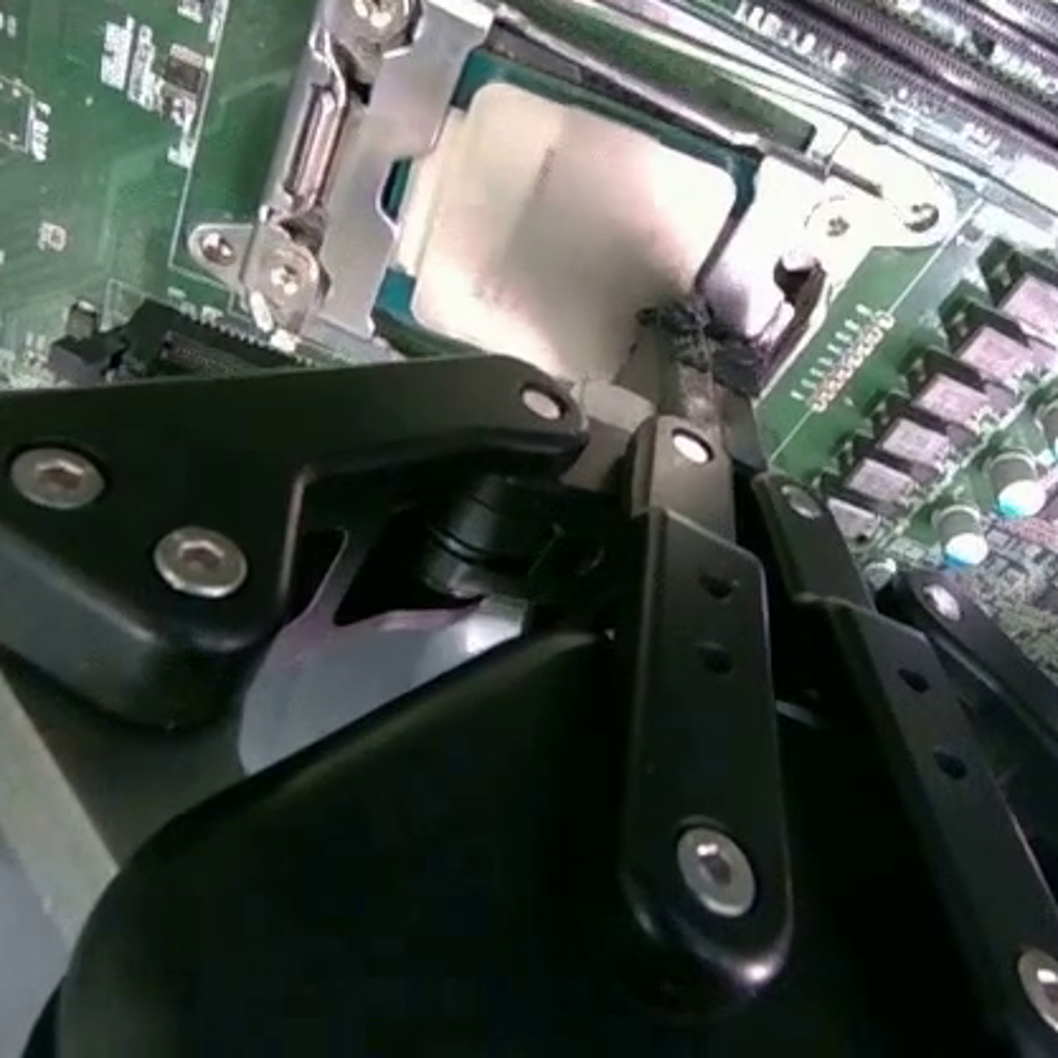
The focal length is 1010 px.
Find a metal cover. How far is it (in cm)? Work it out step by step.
Location: (554, 222)
Endpoints: (414, 180), (686, 292)
Size in pixels = √((686 - 414)² + (292 - 180)²) = 294 px
True size ≈ 4.3 cm
Distance = focal length · true size / size in pixels = 1010 · 4.3 / 294 = 14.8 cm
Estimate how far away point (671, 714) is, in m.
0.074
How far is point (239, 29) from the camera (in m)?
0.138
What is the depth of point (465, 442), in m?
0.099
